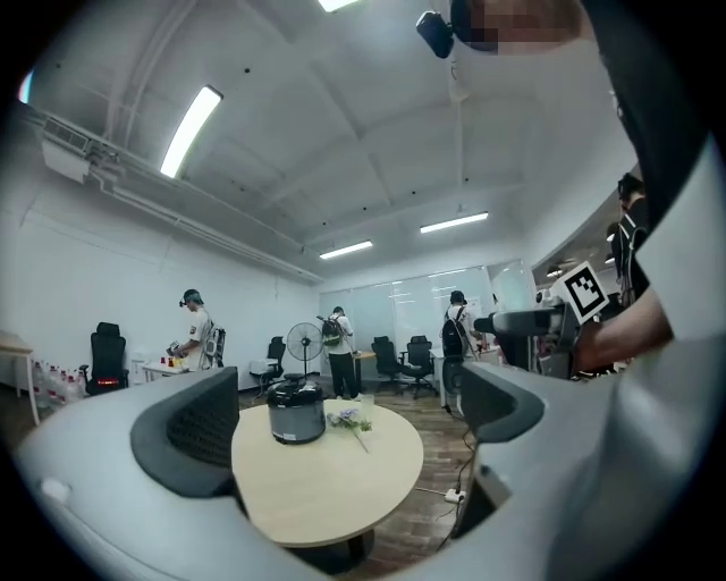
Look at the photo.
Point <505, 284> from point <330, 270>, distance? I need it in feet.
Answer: The distance separating point <505, 284> and point <330, 270> is roughly 15.8 feet.
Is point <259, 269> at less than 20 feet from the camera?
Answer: yes
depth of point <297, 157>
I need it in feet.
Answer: Point <297, 157> is at a depth of 7.7 feet.
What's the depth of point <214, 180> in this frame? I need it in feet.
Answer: The camera sees point <214, 180> at a depth of 7.6 feet.
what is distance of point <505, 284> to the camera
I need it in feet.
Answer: From where the picture was taken, point <505, 284> is about 10.6 feet away.
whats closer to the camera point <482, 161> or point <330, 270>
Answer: Of the two, point <482, 161> and point <330, 270>, the one nearest the camera is point <482, 161>.
